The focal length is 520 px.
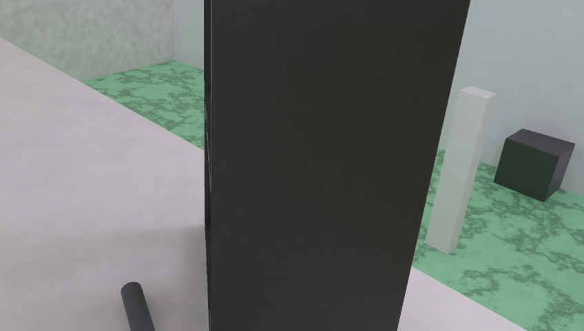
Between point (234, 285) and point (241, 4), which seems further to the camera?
point (234, 285)

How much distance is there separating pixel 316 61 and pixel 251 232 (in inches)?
6.28

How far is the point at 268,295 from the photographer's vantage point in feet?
1.60

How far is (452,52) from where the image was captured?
0.41m

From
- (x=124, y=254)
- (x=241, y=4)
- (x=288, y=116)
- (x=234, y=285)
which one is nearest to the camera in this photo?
(x=241, y=4)

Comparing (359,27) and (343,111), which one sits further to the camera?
(343,111)

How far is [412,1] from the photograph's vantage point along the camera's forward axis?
382 mm

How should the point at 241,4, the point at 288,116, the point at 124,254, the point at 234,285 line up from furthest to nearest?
the point at 124,254 → the point at 234,285 → the point at 288,116 → the point at 241,4

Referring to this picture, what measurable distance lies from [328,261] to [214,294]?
11.0 centimetres

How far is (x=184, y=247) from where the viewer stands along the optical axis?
0.73 meters

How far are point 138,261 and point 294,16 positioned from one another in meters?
0.45

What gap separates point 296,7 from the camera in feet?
1.21

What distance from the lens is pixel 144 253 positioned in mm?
713

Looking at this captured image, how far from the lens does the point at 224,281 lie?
472mm

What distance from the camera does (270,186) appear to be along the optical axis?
1.425 ft

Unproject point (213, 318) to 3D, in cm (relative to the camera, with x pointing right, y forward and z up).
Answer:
(-7.4, 49.0, -14.5)

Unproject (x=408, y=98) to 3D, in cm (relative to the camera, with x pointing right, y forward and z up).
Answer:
(9.5, 41.9, 5.4)

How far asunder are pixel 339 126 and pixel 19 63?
128.8 centimetres

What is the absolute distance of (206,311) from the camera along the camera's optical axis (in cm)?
62.2

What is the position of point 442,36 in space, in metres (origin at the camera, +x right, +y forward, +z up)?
(0.116, 0.399, 0.100)

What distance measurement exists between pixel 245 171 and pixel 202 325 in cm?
26.2

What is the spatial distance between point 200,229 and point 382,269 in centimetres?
35.6
